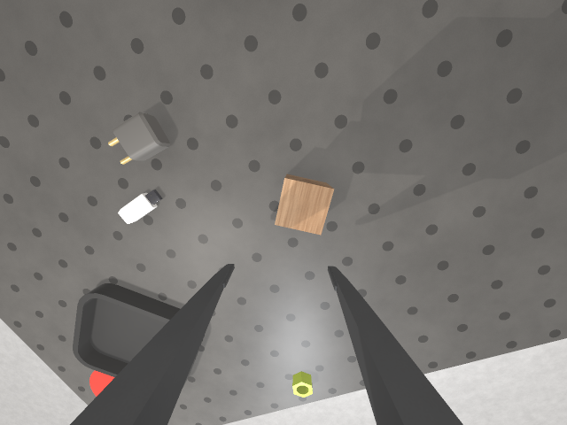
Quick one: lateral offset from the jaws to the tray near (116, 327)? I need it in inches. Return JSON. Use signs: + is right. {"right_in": -8.9}
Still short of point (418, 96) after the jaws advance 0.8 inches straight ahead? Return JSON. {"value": true}
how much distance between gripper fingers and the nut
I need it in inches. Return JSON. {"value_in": 7.8}
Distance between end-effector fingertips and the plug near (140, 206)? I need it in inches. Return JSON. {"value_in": 6.5}
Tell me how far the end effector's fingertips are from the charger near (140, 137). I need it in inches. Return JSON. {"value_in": 6.7}
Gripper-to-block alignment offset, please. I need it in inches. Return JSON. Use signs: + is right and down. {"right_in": 0.8, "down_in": -2.1}
